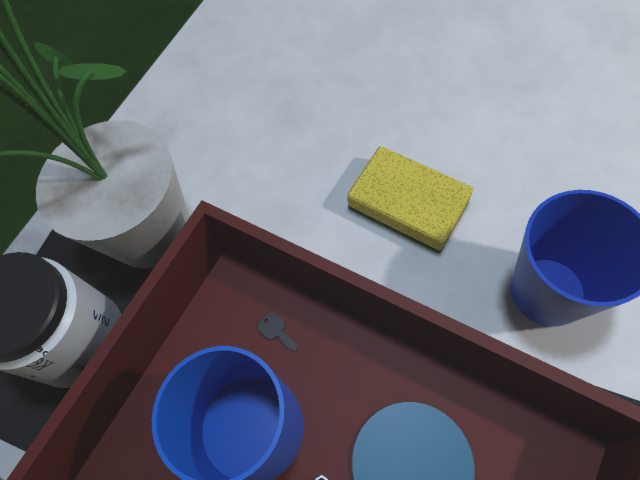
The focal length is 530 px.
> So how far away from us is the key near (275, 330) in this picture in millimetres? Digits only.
465
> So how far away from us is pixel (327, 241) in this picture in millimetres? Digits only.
504
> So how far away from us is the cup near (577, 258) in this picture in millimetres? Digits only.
452
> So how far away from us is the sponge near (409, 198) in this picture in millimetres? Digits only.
484
